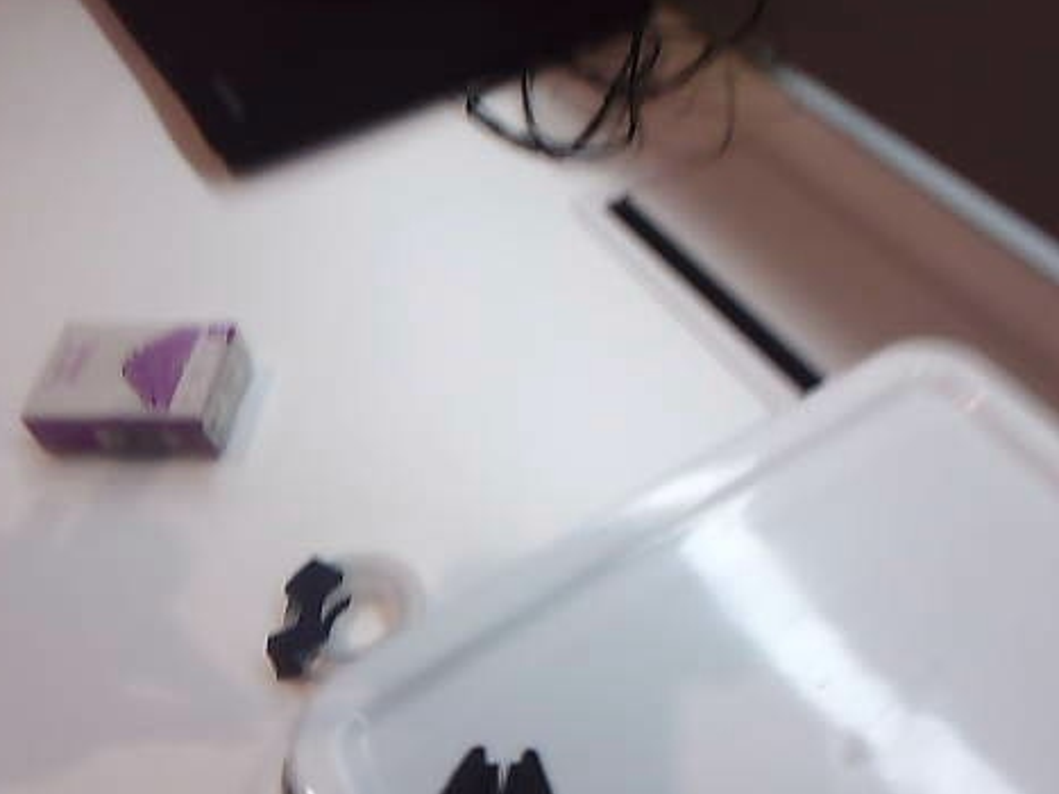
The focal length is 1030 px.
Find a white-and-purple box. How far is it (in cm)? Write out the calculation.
Pixel: (123, 389)
Edge pixels: (137, 325), (137, 454)
Apparent span = 454 - 325 = 129 px
Actual span: about 5.6 cm
Distance from the camera = focal length * actual span / apparent span = 1030 * 5.6 / 129 = 44.7 cm
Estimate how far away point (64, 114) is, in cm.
60.1
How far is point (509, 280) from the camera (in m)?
0.492
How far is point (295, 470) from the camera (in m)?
0.422
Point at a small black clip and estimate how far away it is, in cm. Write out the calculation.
Pixel: (314, 604)
Edge pixels: (274, 665), (333, 568)
Apparent span = sqrt((333 - 274)^2 + (665 - 568)^2) = 114 px
Actual span: about 3.7 cm
Distance from the camera = focal length * actual span / apparent span = 1030 * 3.7 / 114 = 33.4 cm
